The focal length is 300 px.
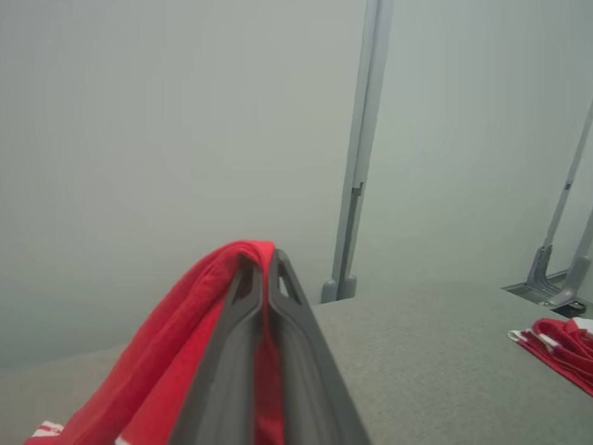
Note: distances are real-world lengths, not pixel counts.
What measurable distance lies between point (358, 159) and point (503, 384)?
1.738 feet

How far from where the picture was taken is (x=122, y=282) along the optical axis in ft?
1.850

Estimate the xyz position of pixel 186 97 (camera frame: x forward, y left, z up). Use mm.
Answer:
(526, 194, 222)

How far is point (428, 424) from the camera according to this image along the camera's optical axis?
274 millimetres

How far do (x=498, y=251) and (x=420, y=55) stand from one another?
2.617 feet

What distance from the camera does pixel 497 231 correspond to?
111.9cm

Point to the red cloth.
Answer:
(172, 364)

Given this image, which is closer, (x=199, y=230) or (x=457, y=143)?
(x=199, y=230)

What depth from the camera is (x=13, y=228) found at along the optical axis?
17.81 inches

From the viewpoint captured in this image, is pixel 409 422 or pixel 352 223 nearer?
pixel 409 422

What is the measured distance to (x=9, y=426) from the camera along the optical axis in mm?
215

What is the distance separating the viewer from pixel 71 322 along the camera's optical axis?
53.7cm

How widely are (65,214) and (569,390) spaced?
0.755 metres

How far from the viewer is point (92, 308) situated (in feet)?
1.800

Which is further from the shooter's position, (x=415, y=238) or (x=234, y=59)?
(x=415, y=238)

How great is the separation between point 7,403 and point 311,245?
61.1 cm

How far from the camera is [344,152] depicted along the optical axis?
0.721 metres

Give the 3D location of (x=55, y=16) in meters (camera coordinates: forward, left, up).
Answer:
(0.403, 0.348, 0.300)
